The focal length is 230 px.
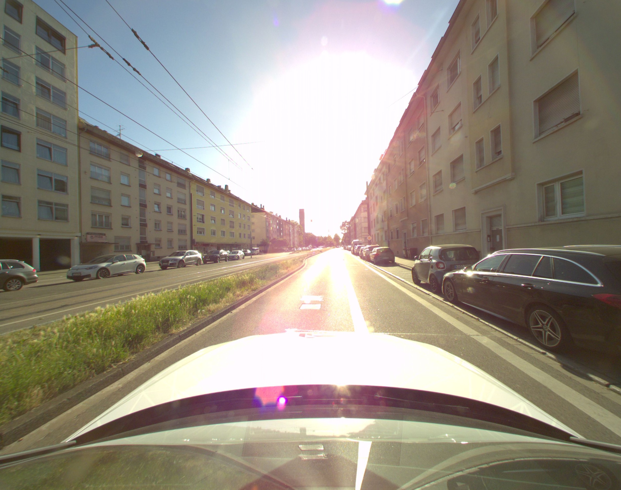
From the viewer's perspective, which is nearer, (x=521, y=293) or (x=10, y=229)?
(x=521, y=293)

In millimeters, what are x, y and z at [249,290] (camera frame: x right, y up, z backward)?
(-2166, -1534, -7745)

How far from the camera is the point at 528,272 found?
149 inches

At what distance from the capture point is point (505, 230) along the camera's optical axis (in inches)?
409

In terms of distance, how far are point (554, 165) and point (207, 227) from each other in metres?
52.0

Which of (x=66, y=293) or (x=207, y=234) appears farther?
(x=207, y=234)

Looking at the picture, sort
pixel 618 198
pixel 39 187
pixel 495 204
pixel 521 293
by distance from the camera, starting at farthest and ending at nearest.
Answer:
1. pixel 39 187
2. pixel 495 204
3. pixel 618 198
4. pixel 521 293

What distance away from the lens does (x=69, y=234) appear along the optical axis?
23.7 meters

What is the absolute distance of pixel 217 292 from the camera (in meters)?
6.26

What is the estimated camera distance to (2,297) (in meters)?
8.77

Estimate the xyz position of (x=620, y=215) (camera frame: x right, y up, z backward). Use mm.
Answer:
(8120, 726, -6175)

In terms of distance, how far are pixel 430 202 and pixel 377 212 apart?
21.3 metres

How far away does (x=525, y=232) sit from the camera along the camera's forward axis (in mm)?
9342

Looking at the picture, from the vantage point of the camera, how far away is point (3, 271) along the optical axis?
1031 centimetres

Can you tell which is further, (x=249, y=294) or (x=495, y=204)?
(x=495, y=204)

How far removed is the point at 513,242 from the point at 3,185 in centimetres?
3542

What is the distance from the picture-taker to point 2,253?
71.5ft

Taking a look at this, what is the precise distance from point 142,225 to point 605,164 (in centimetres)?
4180

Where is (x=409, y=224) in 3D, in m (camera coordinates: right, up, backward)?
(9.98, 2.03, -24.62)

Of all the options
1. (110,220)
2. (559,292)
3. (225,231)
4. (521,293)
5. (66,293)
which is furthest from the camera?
(225,231)

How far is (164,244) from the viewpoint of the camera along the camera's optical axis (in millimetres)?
36974

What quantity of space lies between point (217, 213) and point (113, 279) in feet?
140

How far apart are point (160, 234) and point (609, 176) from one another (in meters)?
43.9
